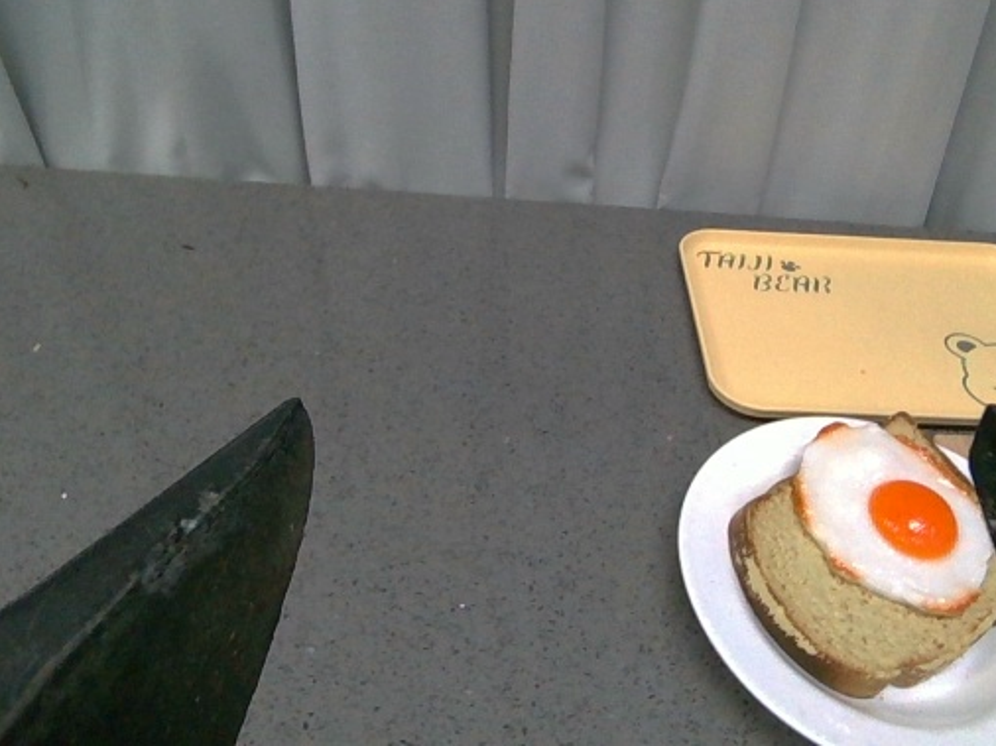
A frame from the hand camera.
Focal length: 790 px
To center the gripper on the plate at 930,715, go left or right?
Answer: Right.
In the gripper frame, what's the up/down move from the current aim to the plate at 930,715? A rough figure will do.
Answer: Moving 0.26 m down aligns it.
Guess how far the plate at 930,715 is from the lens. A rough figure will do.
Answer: Depth: 0.34 m.
